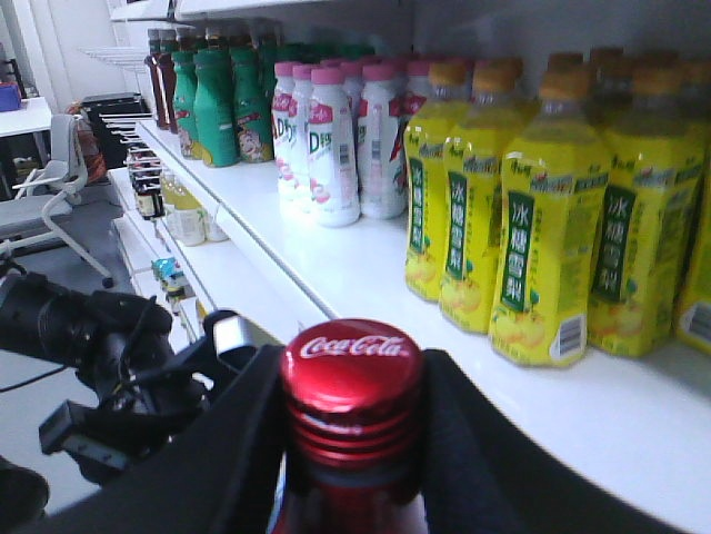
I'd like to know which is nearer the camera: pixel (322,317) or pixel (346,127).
Pixel (322,317) is closest.
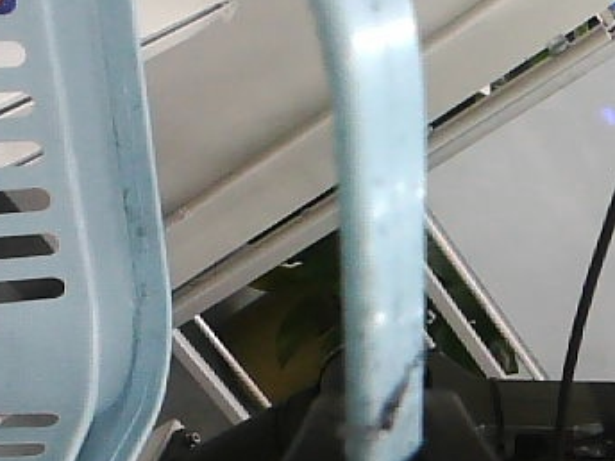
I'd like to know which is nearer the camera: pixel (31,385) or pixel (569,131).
Pixel (31,385) is closest.
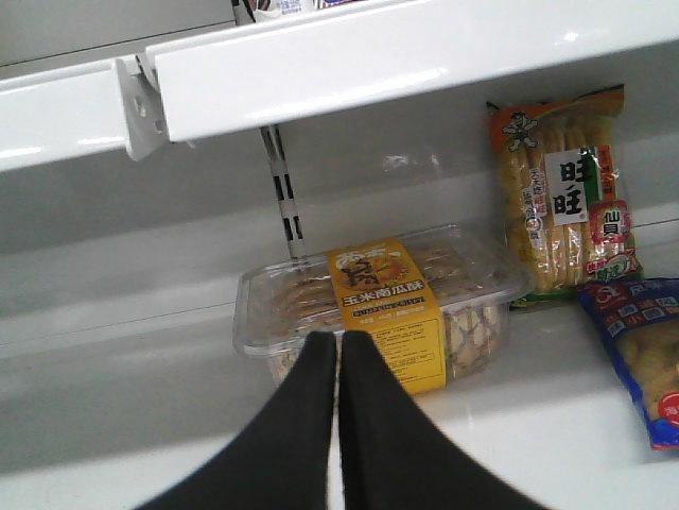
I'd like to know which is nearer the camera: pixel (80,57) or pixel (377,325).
Pixel (377,325) is closest.
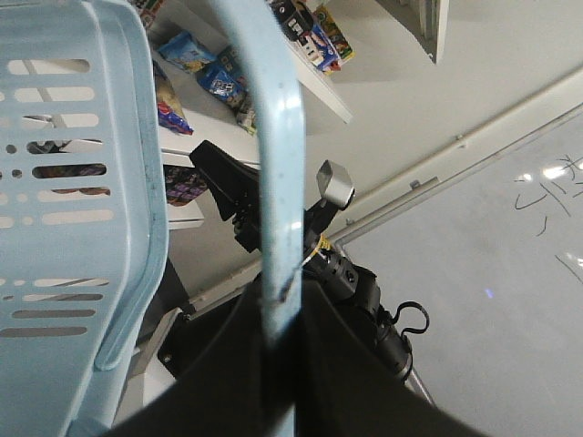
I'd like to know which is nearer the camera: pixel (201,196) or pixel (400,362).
Pixel (400,362) is closest.
